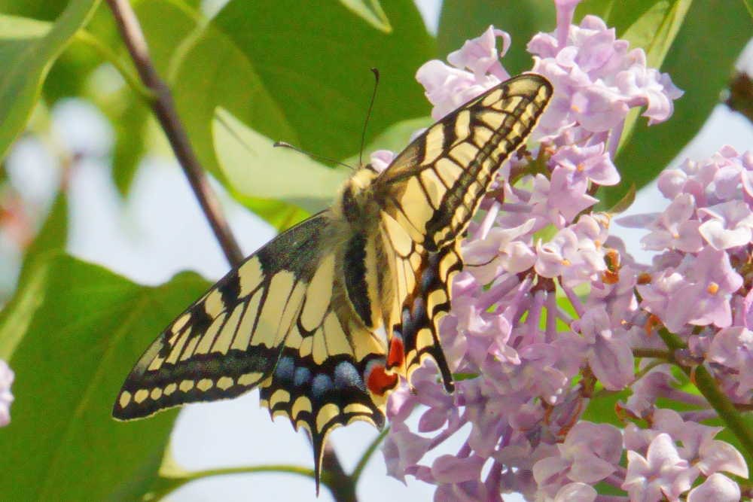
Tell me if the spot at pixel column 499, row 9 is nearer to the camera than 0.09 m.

No

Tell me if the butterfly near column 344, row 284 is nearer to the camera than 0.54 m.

Yes

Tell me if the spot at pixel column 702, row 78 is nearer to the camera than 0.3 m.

Yes

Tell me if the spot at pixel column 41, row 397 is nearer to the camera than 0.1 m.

No

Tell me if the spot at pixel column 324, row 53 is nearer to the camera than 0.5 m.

Yes

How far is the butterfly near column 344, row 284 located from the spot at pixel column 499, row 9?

Around 1.6 in

